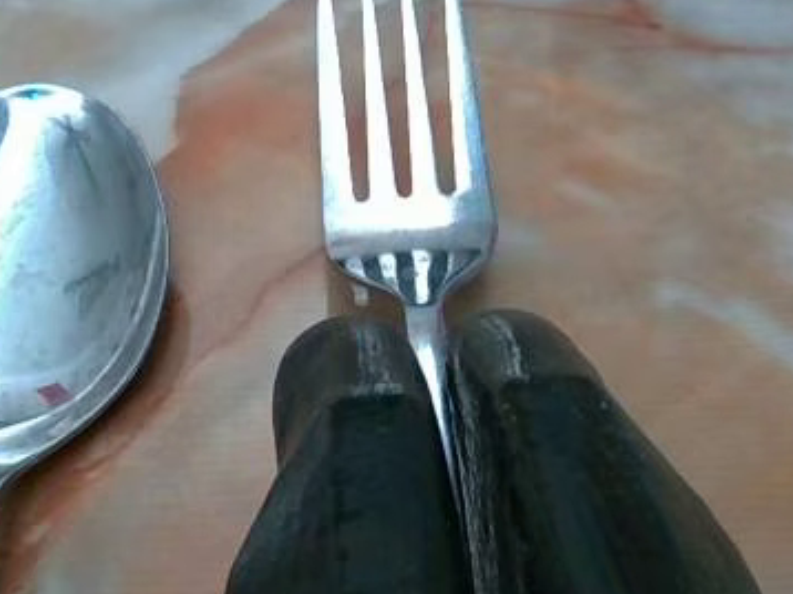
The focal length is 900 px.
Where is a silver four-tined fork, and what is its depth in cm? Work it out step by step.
Position in the image: (413, 244)
Opposite edges: (327, 231), (491, 211)
Apparent span = √((491 - 327)² + (231 - 211)²) = 165 px
Real span ≈ 2.6 cm
Depth = focal length · real span / apparent span = 900 · 2.6 / 165 = 14.2 cm
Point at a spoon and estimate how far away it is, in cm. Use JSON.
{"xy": [23, 251], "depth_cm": 11.0}
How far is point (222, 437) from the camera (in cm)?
11.3
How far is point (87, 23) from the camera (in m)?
0.180
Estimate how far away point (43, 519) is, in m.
0.107
